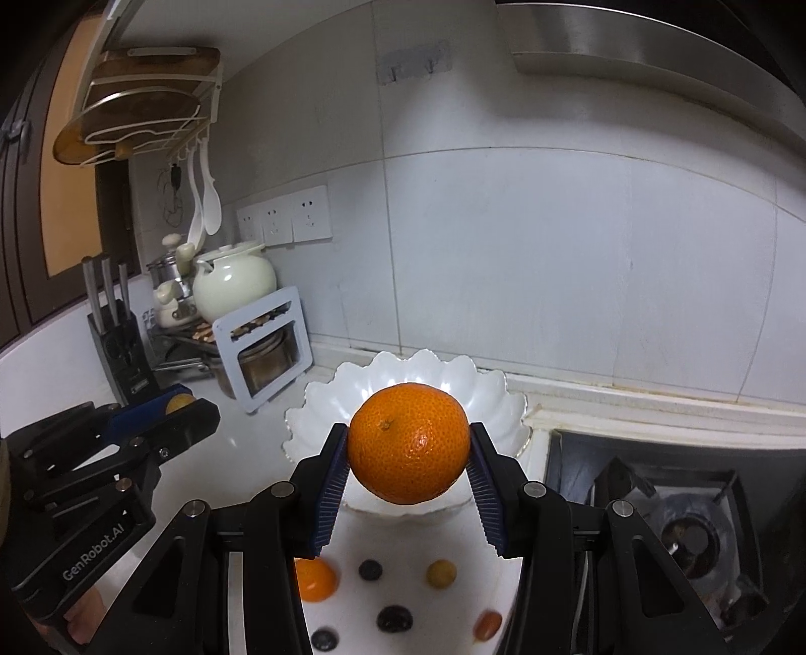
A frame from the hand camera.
Select the object that is smaller in real life, the white holder near (x=230, y=348) or the orange near (x=409, y=433).
A) the white holder B) the orange
B
Using the orange near (x=409, y=433) as the baseline, is the scalloped white bowl near (x=485, y=399) farther from the camera or closer to it?
A) closer B) farther
B
Would the white holder near (x=230, y=348) have to shift to the right or to the left to be centred horizontally in the shot?
A) left B) right
B
In this image, would the white holder near (x=230, y=348) be right or left of the orange near (x=409, y=433)?
A) left B) right
A
The orange near (x=409, y=433) doesn't move, so does the white holder near (x=230, y=348) have to travel farther from the camera or closer to the camera to get to it?
A) closer B) farther
A
Getting the scalloped white bowl near (x=485, y=399) to the white holder near (x=230, y=348) means moving it which way on screen, right or left?
A) right B) left
B
